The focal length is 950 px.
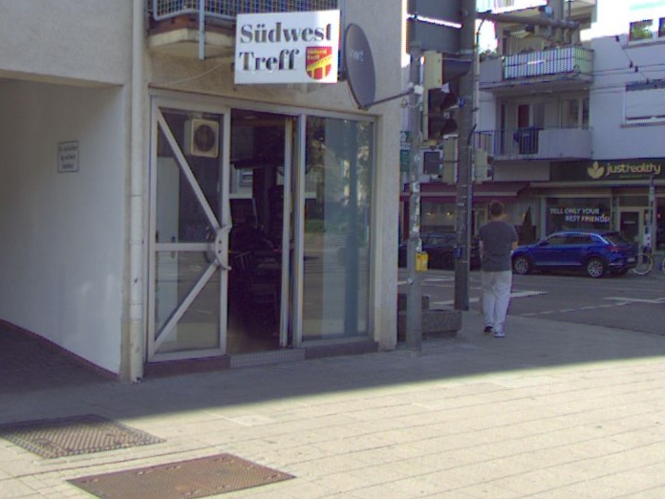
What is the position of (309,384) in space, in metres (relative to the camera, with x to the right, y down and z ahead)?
(-0.23, 1.15, 8.57)

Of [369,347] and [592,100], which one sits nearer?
[369,347]

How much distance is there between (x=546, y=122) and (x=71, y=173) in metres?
32.6

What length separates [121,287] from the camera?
333 inches

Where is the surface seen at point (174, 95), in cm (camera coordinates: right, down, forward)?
(-151, -142, 890)

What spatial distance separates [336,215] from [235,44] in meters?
2.74

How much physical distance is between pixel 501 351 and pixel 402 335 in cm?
135

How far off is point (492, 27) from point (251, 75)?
33914mm

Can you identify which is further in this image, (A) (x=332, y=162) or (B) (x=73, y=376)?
(A) (x=332, y=162)

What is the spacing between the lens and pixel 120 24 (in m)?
8.34

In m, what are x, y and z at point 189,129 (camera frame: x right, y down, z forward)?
(-1.39, -1.12, 9.09)

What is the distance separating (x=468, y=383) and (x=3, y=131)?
5.43 metres

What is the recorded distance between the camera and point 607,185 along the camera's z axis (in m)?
38.0

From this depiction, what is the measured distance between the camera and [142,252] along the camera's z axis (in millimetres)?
8598

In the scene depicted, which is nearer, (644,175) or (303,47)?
(303,47)

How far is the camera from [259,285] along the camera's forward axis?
12.5 m

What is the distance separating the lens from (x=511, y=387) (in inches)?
358

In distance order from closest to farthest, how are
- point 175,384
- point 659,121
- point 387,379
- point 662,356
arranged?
point 175,384 < point 387,379 < point 662,356 < point 659,121

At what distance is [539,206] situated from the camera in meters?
39.9

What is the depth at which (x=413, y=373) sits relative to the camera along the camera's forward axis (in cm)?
958

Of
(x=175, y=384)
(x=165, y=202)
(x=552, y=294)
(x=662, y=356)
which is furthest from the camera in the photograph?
(x=552, y=294)

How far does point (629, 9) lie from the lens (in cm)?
3656

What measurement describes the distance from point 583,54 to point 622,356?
87.6 ft
